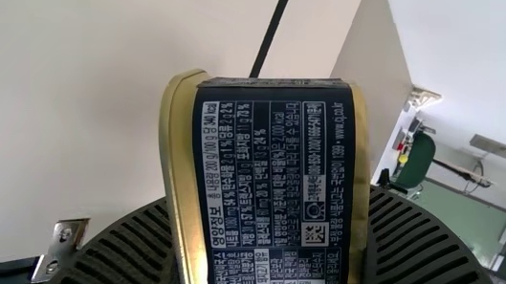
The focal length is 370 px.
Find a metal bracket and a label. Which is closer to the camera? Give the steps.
Metal bracket: pixel (69, 231), depth ≈ 42.5 cm
Label: pixel (275, 147), depth ≈ 8.9 cm
Comparison: 8.9 < 42.5
Closer: label
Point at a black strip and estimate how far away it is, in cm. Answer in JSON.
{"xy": [269, 37], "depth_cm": 60.8}
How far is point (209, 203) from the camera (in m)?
0.092
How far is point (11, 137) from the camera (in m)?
0.326
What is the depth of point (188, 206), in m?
0.092
